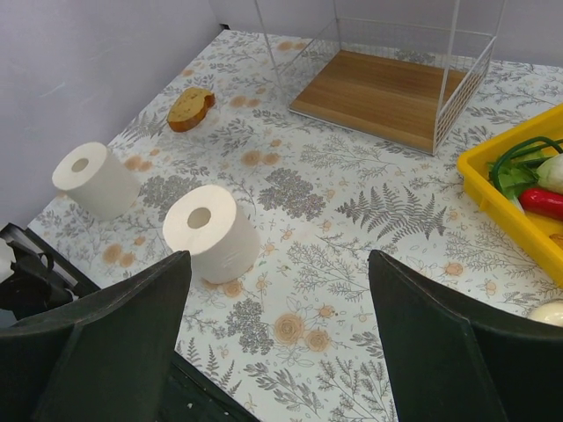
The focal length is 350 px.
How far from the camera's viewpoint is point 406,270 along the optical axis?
0.12m

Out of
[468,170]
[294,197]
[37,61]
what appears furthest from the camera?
[37,61]

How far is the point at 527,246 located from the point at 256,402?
0.38 meters

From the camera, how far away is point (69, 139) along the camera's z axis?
76.2cm

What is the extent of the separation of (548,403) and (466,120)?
1.974 feet

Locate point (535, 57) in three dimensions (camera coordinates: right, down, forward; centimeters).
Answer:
(43.6, -27.1, 58.8)

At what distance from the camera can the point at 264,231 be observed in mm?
551

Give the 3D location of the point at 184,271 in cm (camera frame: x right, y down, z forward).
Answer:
(-3.9, 2.3, 13.8)

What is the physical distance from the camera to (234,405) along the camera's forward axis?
42.5 cm

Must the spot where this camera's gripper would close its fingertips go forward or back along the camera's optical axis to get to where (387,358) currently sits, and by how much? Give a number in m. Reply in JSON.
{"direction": "back", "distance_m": 0.027}

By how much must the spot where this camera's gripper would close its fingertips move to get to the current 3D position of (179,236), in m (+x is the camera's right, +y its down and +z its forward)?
(-0.134, 0.010, 0.310)

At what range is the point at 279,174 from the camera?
0.61 m

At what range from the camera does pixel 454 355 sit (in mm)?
75

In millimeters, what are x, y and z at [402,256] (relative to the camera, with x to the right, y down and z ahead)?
(164, 56, 468)

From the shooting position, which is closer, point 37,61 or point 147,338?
point 147,338

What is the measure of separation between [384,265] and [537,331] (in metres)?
0.06

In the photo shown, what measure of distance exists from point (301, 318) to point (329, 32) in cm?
64.7

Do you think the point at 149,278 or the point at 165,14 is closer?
the point at 149,278

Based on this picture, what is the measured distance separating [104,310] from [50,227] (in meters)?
0.75

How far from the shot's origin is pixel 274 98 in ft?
2.38

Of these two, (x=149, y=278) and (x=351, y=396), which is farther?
(x=351, y=396)

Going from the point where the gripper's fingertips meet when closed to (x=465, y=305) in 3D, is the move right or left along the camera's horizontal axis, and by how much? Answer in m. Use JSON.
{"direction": "right", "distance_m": 0.048}

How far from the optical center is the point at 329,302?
1.512 ft

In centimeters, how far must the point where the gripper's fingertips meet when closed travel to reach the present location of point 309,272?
35.0

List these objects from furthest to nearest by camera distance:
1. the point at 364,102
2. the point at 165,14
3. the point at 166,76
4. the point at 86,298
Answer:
the point at 166,76
the point at 165,14
the point at 364,102
the point at 86,298

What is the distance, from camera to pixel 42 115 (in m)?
0.71

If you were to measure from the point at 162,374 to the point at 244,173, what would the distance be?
534 millimetres
